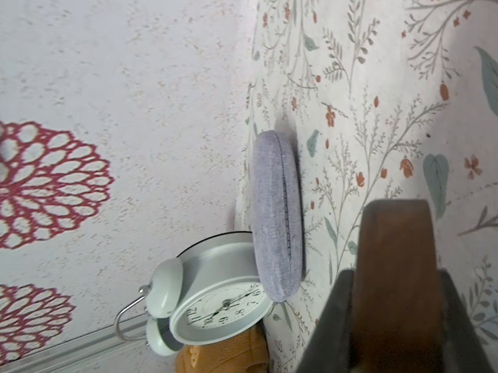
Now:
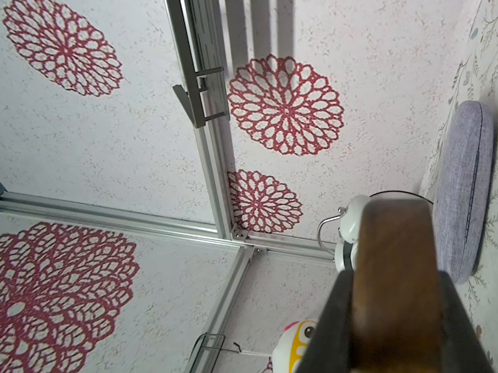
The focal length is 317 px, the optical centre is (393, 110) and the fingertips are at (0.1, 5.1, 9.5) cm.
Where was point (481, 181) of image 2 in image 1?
[292, 202]
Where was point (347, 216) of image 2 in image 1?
[154, 291]
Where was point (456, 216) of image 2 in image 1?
[276, 241]
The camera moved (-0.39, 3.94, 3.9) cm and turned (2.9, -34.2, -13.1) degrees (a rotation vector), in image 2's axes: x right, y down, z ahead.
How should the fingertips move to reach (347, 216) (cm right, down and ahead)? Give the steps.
Same point in image 1: (154, 291)
Lens distortion: small, but non-square pixels can throw off triangulation
Estimated depth ≈ 34.0 cm
Right of the camera ≈ -5.0 cm
Down from the camera ≈ 10.6 cm
From the fingertips = (right, down, depth) - fingertips = (-5.0, 10.6, 34.0) - (0.1, 5.1, 9.5) = (-5.1, 5.5, 24.5) cm
Between the fingers? no
